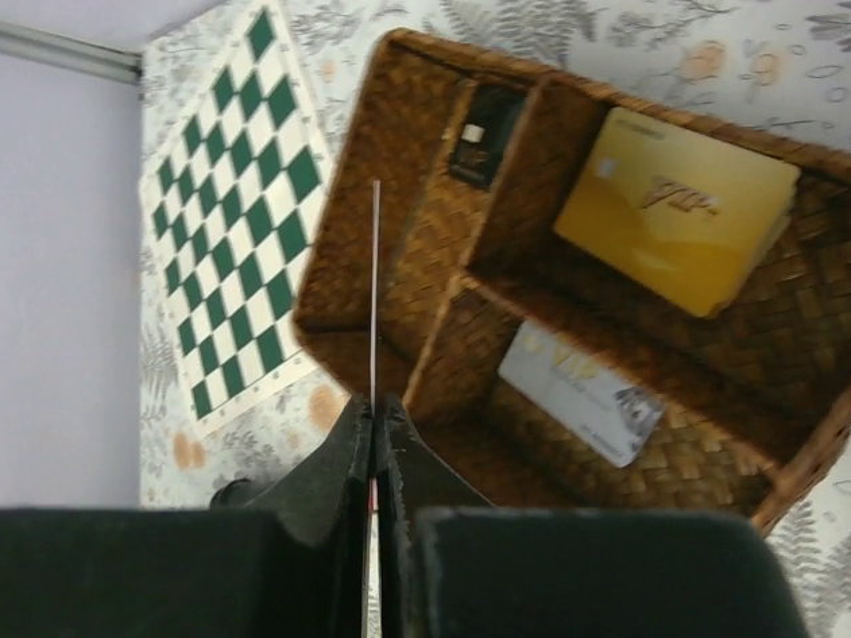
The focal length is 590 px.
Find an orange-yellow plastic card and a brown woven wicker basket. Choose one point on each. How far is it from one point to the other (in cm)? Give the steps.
Orange-yellow plastic card: pixel (679, 209), depth ≈ 25.3 cm
Brown woven wicker basket: pixel (840, 283), depth ≈ 23.2 cm
Offset across the image ≈ 6.5 cm
Depth offset = 25.3 - 23.2 = 2.1 cm
Distance = √(offset across the image² + depth offset²) = √(6.5² + 2.1²) = 6.8 cm
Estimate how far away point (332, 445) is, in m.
0.10
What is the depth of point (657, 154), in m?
0.26
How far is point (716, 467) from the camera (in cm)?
26.4
